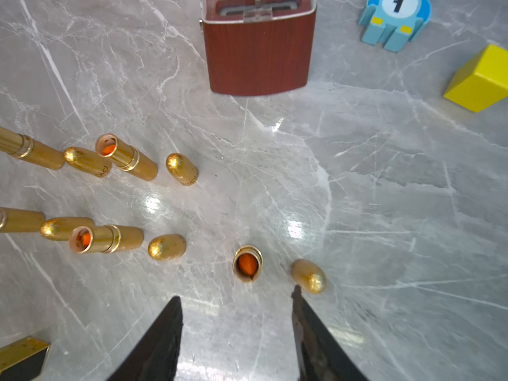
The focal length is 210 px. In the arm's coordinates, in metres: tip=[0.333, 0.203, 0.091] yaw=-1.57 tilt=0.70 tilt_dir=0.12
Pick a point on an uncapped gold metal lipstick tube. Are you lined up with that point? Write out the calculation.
Uncapped gold metal lipstick tube: pixel (247, 264)
Spot straight below the gripper: (248, 277)
Gap right in the picture: about 0.002 m
Gap up in the picture: about 0.015 m
Picture right, in the arm's axes = (cos(yaw), sin(yaw)) = (cos(-1.57), sin(-1.57)) = (0.001, -1.000)
Picture up, in the arm's axes = (-sin(yaw), cos(yaw)) = (1.000, 0.001)
Move = gap right * picture right + gap up * picture up = 0.002 * (0.001, -1.000) + 0.015 * (1.000, 0.001) = (0.015, -0.002) m
New position = tip + move = (0.333, 0.203) + (0.015, -0.002) = (0.348, 0.201) m
Distance to move = sqrt(0.015^2 + (-0.002)^2) = 0.015 m
Lined up (within 0.02 m)? 0.015 < 0.02, so yes
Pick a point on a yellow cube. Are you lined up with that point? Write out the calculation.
Yellow cube: pixel (487, 77)
Spot straight below the gripper: (248, 277)
Gap right in the picture: about 0.181 m
Gap up in the picture: about 0.141 m
Picture right, in the arm's axes = (cos(yaw), sin(yaw)) = (cos(-1.57), sin(-1.57)) = (0.001, -1.000)
Picture up, in the arm's axes = (-sin(yaw), cos(yaw)) = (1.000, 0.001)
Move = gap right * picture right + gap up * picture up = 0.181 * (0.001, -1.000) + 0.141 * (1.000, 0.001) = (0.141, -0.181) m
New position = tip + move = (0.333, 0.203) + (0.141, -0.181) = (0.474, 0.022) m
Distance to move = sqrt(0.141^2 + (-0.181)^2) = 0.229 m
Lined up (within 0.02 m)? 0.229 >= 0.02, so no
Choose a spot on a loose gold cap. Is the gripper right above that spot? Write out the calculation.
Loose gold cap: pixel (181, 170)
Spot straight below the gripper: (248, 277)
Gap right in the picture: about -0.051 m
Gap up in the picture: about 0.077 m
Picture right, in the arm's axes = (cos(yaw), sin(yaw)) = (cos(-1.57), sin(-1.57)) = (0.001, -1.000)
Picture up, in the arm's axes = (-sin(yaw), cos(yaw)) = (1.000, 0.001)
Move = gap right * picture right + gap up * picture up = -0.051 * (0.001, -1.000) + 0.077 * (1.000, 0.001) = (0.077, 0.051) m
New position = tip + move = (0.333, 0.203) + (0.077, 0.051) = (0.410, 0.254) m
Distance to move = sqrt(0.077^2 + 0.051^2) = 0.092 m
Lined up (within 0.02 m)? 0.092 >= 0.02, so no
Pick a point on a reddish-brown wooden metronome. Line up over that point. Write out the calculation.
Reddish-brown wooden metronome: pixel (259, 56)
Spot straight below the gripper: (248, 277)
Gap right in the picture: about 0.010 m
Gap up in the picture: about 0.166 m
Picture right, in the arm's axes = (cos(yaw), sin(yaw)) = (cos(-1.57), sin(-1.57)) = (0.001, -1.000)
Picture up, in the arm's axes = (-sin(yaw), cos(yaw)) = (1.000, 0.001)
Move = gap right * picture right + gap up * picture up = 0.010 * (0.001, -1.000) + 0.166 * (1.000, 0.001) = (0.166, -0.010) m
New position = tip + move = (0.333, 0.203) + (0.166, -0.010) = (0.499, 0.193) m
Distance to move = sqrt(0.166^2 + (-0.010)^2) = 0.166 m
Already lined up (within 0.02 m)? 0.166 >= 0.02, so no
